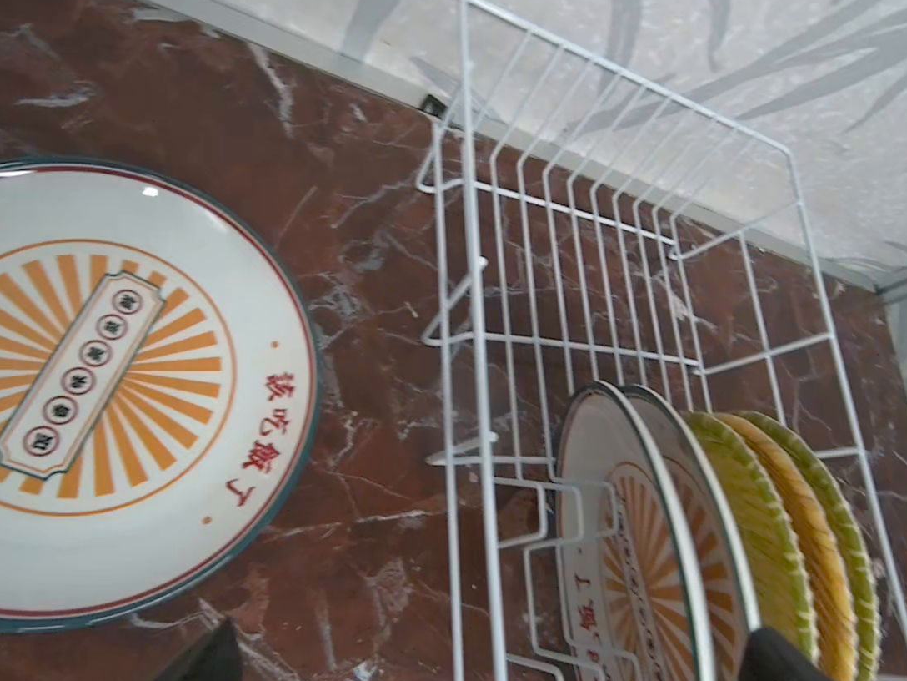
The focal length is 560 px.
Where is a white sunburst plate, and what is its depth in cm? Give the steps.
Position in the image: (38, 390)
Opposite edges: (15, 162), (52, 627)
Size in pixels = sqrt((52 - 15)^2 + (627 - 162)^2) = 466 px
Real size ≈ 19.5 cm
Depth = focal length * real size / size in pixels = 560 * 19.5 / 466 = 23.4 cm
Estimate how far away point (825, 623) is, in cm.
26.8
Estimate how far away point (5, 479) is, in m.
0.240
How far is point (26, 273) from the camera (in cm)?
26.5
